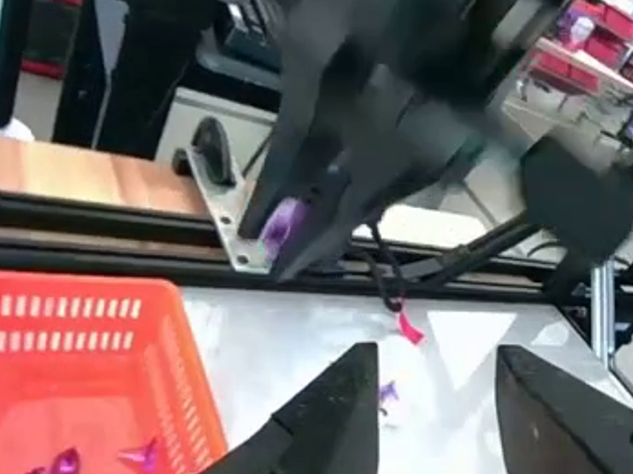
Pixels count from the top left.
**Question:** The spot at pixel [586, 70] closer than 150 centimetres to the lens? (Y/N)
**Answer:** N.

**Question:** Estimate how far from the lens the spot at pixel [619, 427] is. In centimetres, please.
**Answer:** Approx. 6.7 centimetres.

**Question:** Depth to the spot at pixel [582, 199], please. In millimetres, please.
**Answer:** Approx. 159 millimetres.

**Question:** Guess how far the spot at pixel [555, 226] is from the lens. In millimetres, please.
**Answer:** Approx. 161 millimetres.

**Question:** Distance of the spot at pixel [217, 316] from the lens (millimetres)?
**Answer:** Approx. 467 millimetres.

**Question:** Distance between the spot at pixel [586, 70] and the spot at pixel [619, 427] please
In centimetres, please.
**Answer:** Approx. 381.4 centimetres.

